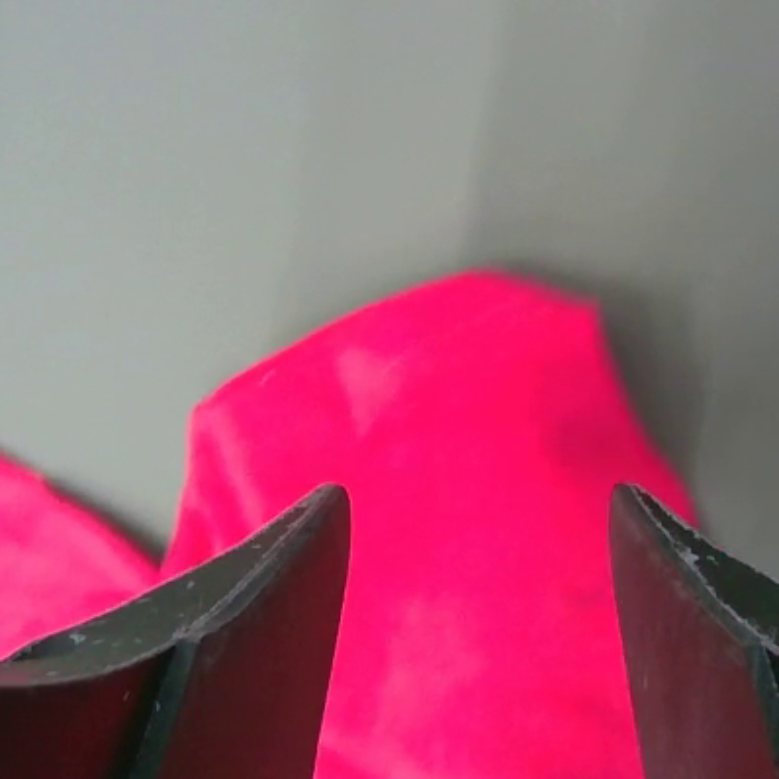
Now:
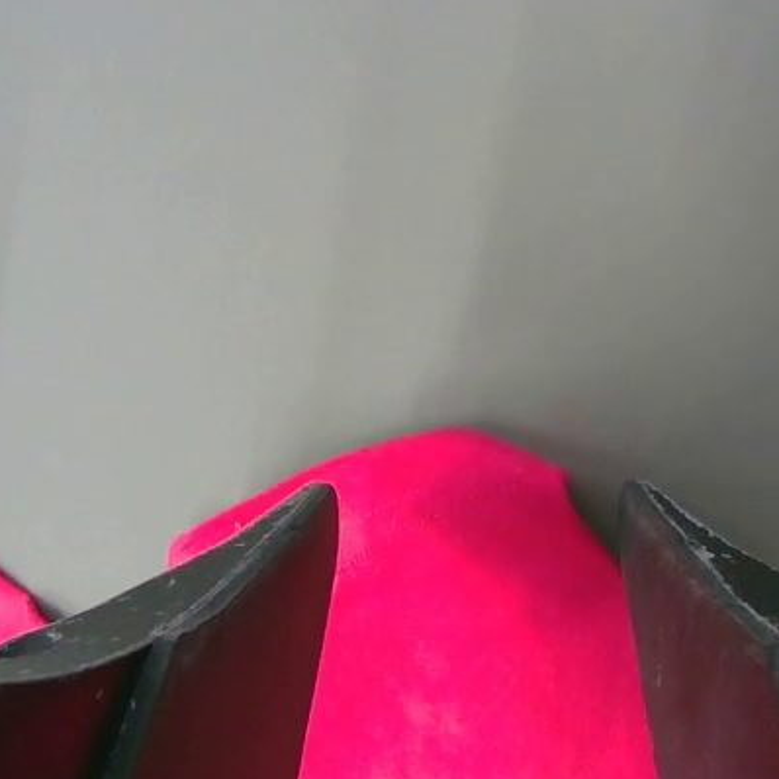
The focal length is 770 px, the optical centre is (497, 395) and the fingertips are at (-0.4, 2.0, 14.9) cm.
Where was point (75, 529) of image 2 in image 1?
[87, 405]
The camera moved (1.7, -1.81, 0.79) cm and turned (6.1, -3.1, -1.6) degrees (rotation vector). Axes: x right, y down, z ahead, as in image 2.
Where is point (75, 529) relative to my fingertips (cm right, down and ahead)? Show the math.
Same point in image 1: (87, 405)
Lens distortion: small
Corrected for the turn = (87, 405) rotated by (-6.1, 3.1, 1.6) degrees = (135, 475)
Parallax in x = 135 - 75 = 60 px
Pixels from centre = 135 - 497 = -362 px
Depth = (focal length * move right - pixels from centre * move ahead) / parallax = (770 * 1.7 - (-362) * 0.79) / 60 = (1309 - (-285.98)) / 60 = 1594.98 / 60 = 26.6 cm
Right of the camera ~ -14.7 cm
Down from the camera ~ 4.7 cm
From the fingertips = (right, down, depth) - fingertips = (-14.7, 4.7, 26.6) - (-0.4, 2.0, 14.9) = (-14.3, 2.7, 11.7) cm
If I closed now, would that point be between the fingertips? no
